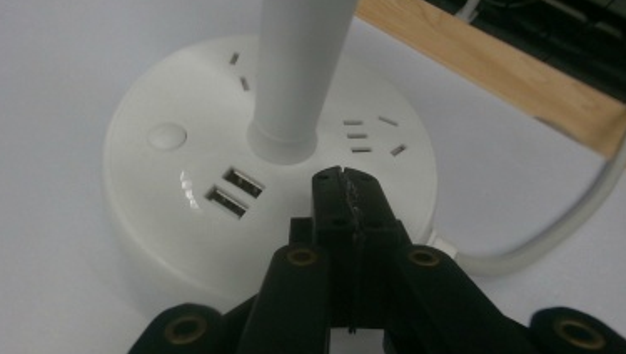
Prompt: What's the distance from my viewpoint to the surface at (403, 85)? In mm, please. Roughly is fine. Say it as you would aloud.
Response: two hundred two millimetres

Prompt: How much distance separates the camera from the surface at (52, 222)? In mm, please. Roughly is fine. Say it as you would aloud.
Response: one hundred twenty-five millimetres

Prompt: At what distance from the camera does the surface at (20, 129) appear? In mm, please. Roughly is fine. Say it as you would aloud.
Response: one hundred forty-two millimetres

Prompt: What's the depth of the surface at (550, 244) in this frame? In mm, please. Roughly is fine. Say it as you would aloud.
Response: one hundred fifty-eight millimetres

Prompt: Would the surface at (318, 17) be more than 60 millimetres from the camera in this shot? Answer yes or no.
Response: yes

Prompt: How far from the camera would you say the surface at (381, 62) is? In mm, please. Roughly is fine. Say it as you would aloud.
Response: two hundred ten millimetres

